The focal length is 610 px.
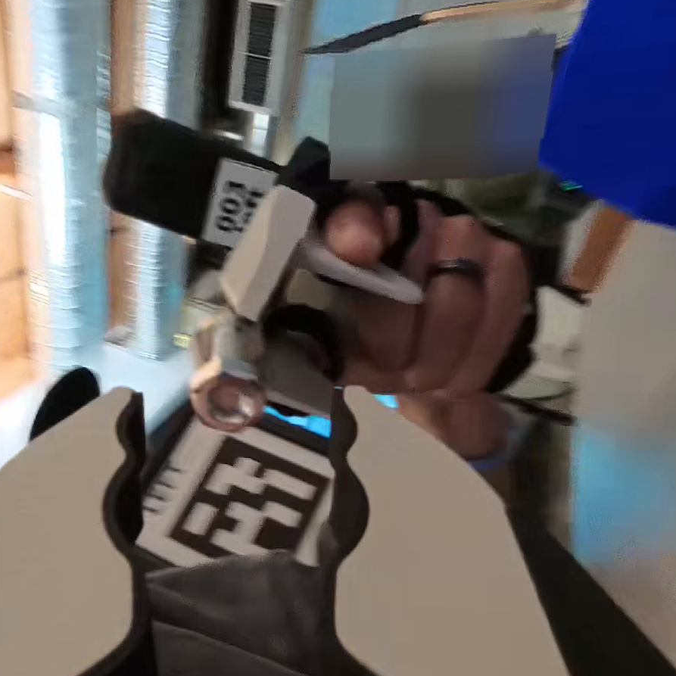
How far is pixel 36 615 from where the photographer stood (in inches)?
2.53

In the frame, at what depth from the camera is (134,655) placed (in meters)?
0.06

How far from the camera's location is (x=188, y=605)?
422 millimetres

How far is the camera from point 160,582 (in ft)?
1.45

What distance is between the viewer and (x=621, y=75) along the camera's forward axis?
29.0 centimetres

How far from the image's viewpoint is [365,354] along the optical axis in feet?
0.83

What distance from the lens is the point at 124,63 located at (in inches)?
155.97

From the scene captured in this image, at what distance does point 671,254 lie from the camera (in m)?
0.45
